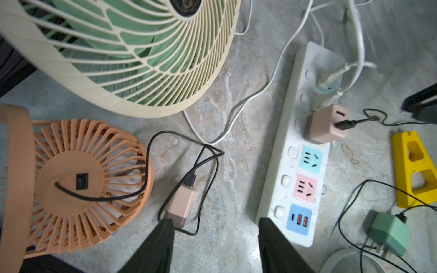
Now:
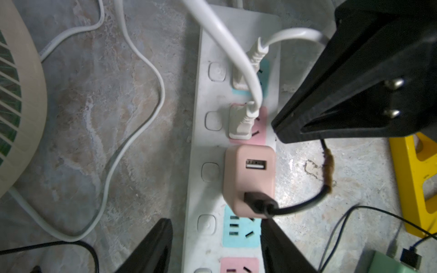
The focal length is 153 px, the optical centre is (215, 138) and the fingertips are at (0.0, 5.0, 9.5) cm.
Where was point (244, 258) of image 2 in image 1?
[309, 178]
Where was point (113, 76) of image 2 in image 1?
[244, 62]
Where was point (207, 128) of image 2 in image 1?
[301, 101]
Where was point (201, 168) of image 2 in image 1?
[294, 121]
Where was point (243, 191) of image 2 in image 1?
[334, 122]
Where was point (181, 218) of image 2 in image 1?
[267, 153]
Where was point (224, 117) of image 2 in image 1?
[310, 98]
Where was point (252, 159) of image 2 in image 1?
[339, 111]
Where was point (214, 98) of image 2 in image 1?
[306, 88]
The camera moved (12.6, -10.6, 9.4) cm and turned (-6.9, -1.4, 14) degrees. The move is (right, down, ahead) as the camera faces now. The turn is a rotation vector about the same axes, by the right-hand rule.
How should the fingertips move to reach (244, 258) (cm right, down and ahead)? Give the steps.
Match in image 1: (309, 178)
Lens distortion: small
Without the rotation = (309, 178) rotated by (6.9, 1.4, -14) degrees = (317, 135)
Shift in y = 135 - 258 = -123 px
Pixels from centre = 135 - 138 = -3 px
Depth = (focal length * move down - pixels from centre * move ahead) / shift = (153 * (-10.6) - (-3) * 9.4) / (-123) = (-1621.8 - (-28.2)) / (-123) = -1593.6 / (-123) = 13.0 cm
Right of the camera ≈ 2.4 cm
Down from the camera ≈ 9.6 cm
Offset = (right, down, depth) - fingertips = (2.4, 9.6, 13.0) - (0.0, 5.0, 9.5) = (2.4, 4.6, 3.5) cm
Between the fingers? no
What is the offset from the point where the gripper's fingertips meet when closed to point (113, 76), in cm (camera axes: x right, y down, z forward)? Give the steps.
Match in image 1: (244, 62)
Lens distortion: small
Without the rotation = (244, 62) rotated by (6.9, 1.4, -14) degrees = (227, 31)
Shift in x = 227 - 113 = 114 px
Pixels from centre = 227 - 215 = 12 px
Depth = (focal length * move right - pixels from centre * move ahead) / shift = (153 * 12.6 - 12 * 9.4) / 114 = (1927.8 - 112.8) / 114 = 1815 / 114 = 15.9 cm
Right of the camera ≈ -10.6 cm
Down from the camera ≈ -6.1 cm
Offset = (right, down, depth) - fingertips = (-10.6, -6.1, 15.9) - (0.0, 5.0, 9.5) = (-10.6, -11.1, 6.4) cm
Between the fingers? no
